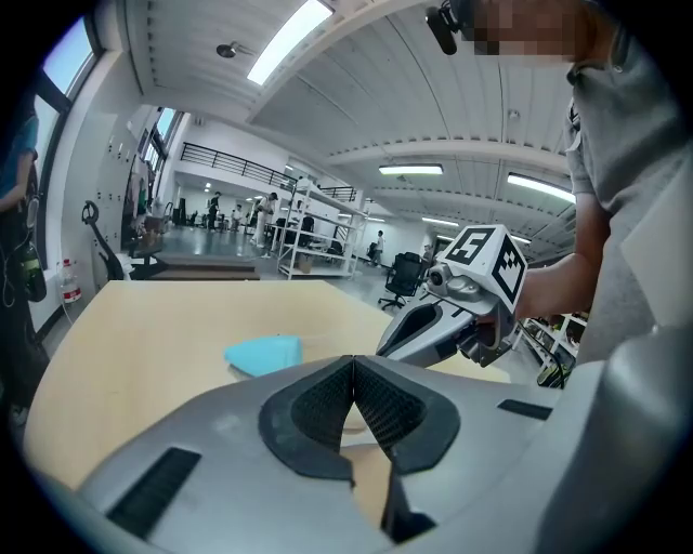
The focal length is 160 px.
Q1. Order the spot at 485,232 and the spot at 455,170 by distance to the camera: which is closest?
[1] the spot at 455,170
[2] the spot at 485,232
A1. [2]

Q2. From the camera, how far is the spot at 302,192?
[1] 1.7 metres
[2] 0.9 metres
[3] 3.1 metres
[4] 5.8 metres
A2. [3]

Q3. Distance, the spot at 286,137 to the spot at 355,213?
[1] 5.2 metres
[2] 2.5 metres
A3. [2]

